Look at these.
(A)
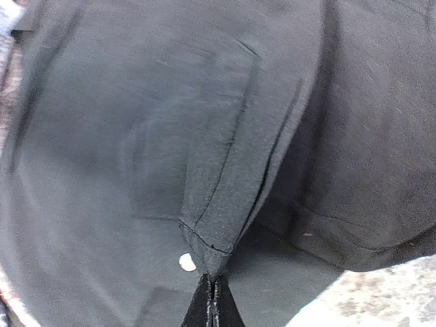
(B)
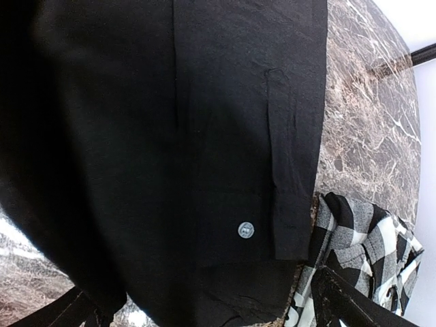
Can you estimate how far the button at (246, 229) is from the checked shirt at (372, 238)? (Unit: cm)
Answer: 13.5 centimeters.
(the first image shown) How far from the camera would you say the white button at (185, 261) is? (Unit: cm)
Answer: 15.1 centimeters.
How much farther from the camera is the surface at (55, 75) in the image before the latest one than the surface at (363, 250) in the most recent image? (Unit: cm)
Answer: 5.8 centimeters.
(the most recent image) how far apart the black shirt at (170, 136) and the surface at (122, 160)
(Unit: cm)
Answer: 3.5 centimeters.
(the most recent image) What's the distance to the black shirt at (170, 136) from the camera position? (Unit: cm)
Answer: 15.0 centimeters.
